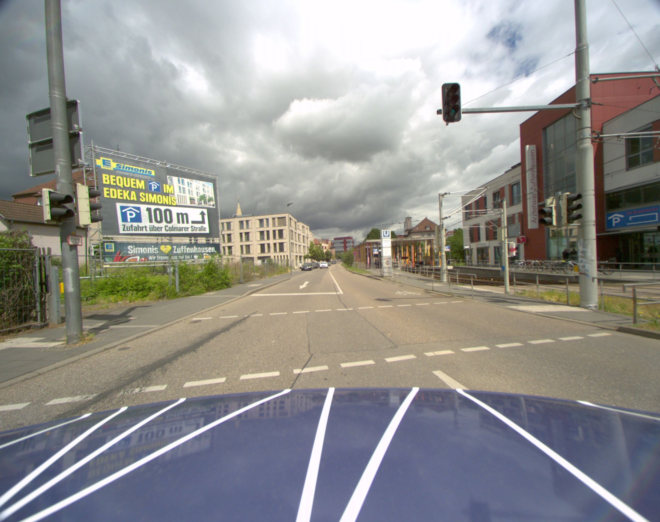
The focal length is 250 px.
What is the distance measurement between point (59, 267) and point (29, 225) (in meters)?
21.6

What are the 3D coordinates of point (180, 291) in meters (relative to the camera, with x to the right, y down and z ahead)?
(-6.96, 1.43, 11.61)

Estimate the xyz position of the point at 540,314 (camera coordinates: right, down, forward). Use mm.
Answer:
(5959, 1516, 6970)

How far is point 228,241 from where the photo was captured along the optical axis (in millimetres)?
68934

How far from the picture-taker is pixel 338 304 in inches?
379

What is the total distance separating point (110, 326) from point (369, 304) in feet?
26.3

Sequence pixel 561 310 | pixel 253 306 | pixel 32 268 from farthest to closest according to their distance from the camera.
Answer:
pixel 253 306 > pixel 561 310 > pixel 32 268

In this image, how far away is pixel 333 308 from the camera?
8813 mm

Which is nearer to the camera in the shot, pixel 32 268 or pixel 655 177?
pixel 32 268

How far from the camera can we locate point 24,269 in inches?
236

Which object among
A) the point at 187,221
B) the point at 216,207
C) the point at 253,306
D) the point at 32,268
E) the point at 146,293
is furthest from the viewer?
the point at 216,207

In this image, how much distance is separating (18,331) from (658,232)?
33.4 m

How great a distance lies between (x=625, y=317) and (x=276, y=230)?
6377cm

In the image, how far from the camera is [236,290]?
14.1 metres

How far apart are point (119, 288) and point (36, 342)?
683 cm

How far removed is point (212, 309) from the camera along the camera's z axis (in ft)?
29.6

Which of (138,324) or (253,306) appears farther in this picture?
(253,306)

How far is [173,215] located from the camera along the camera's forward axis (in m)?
14.7

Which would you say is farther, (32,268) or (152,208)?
(152,208)

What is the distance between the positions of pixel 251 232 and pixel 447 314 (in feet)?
214

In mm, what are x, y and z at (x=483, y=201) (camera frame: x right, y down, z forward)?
(23696, -9082, 38155)

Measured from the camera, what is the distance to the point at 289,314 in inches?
316

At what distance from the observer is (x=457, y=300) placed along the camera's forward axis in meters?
9.71
